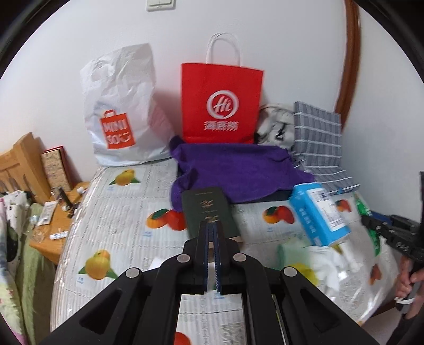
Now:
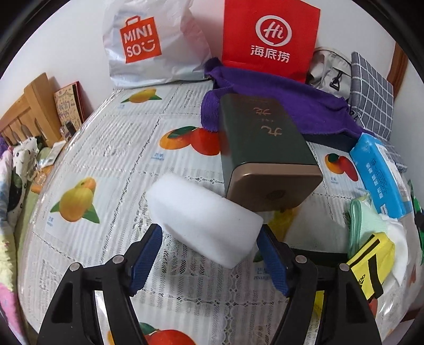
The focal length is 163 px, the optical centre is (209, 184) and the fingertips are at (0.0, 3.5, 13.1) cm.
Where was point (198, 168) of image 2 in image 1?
[173, 240]
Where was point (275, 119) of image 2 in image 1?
[215, 208]
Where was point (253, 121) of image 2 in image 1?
[200, 213]
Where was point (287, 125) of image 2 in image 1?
[223, 211]
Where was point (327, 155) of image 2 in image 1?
[265, 211]
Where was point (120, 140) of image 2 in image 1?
[117, 221]
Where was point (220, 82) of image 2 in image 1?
[181, 166]
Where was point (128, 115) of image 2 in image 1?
[118, 198]
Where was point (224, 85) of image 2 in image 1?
[185, 168]
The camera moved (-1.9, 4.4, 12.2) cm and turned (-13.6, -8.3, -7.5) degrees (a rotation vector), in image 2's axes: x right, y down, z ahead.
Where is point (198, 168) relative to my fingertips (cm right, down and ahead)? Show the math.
Match in image 1: (173, 240)
Lens distortion: too large to triangulate
Estimated depth ~ 18.4 cm
Right of the camera = (x - centre x) * depth / focal length = (198 - 209) * 18.4 / 163 = -1.2 cm
Down from the camera = (y - centre y) * depth / focal length = (168 - 184) * 18.4 / 163 = -1.8 cm
From the fingertips = (right, down, depth) - fingertips = (-1.2, -1.8, 18.4) - (0.0, 3.5, 13.1) = (-1.2, -5.3, 5.3) cm
Between the fingers? no
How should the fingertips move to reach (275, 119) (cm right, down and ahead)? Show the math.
Match in image 1: (215, 208)
Lens distortion: too large to triangulate
Estimated depth ~ 14.3 cm
Right of the camera ~ 6.5 cm
Down from the camera ~ -6.4 cm
From the fingertips = (right, down, depth) - fingertips = (6.5, -6.4, 14.3) - (0.0, 3.5, 13.1) = (6.5, -9.9, 1.2) cm
Between the fingers? no
